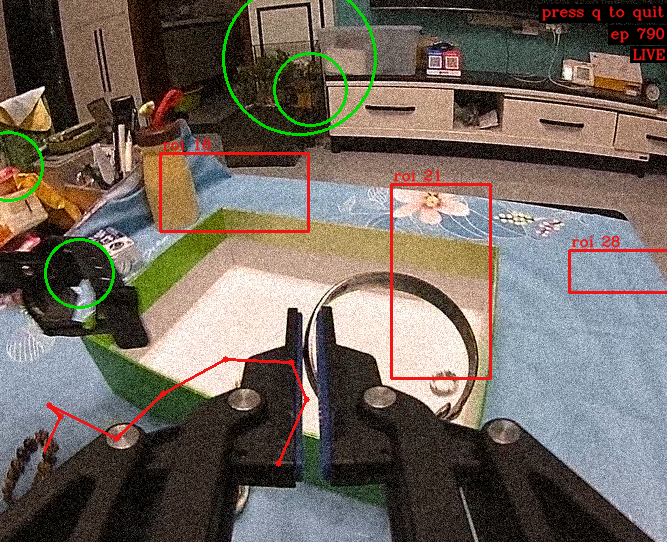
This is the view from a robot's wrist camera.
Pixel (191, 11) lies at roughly 11.0 ft from the camera.
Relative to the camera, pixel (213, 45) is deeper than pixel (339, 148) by 4.1 ft.
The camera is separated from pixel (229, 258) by 1.4 ft.
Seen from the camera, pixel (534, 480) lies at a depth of 0.2 ft.
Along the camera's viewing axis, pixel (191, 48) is 9.6 ft out.
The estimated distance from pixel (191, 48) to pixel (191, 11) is 3.1 ft.
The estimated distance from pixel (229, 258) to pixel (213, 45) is 11.9 ft.
